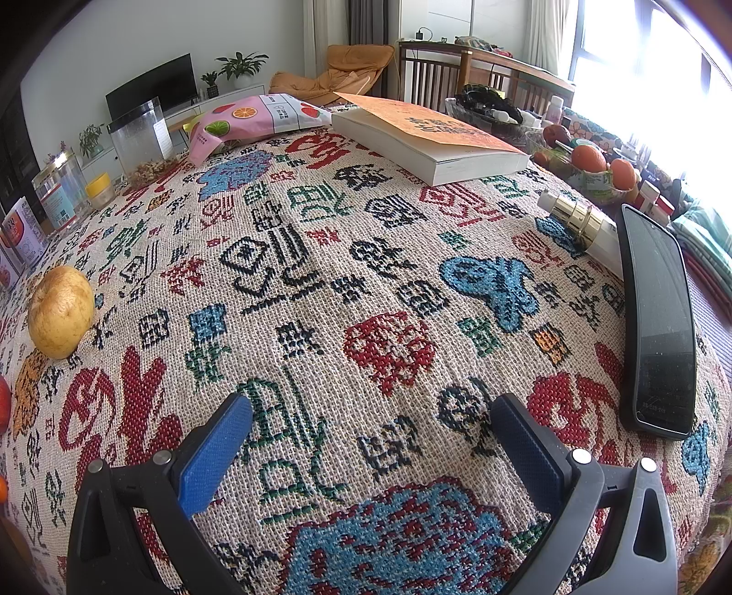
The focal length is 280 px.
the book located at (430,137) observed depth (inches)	8
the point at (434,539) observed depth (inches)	3
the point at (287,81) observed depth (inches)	52
